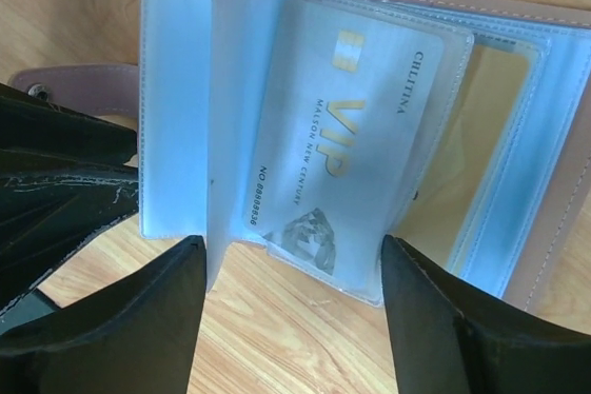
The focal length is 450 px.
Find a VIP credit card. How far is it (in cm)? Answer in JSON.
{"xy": [354, 64], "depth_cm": 13.4}
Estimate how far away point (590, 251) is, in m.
0.146
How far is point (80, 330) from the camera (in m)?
0.074
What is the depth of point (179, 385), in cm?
11.6
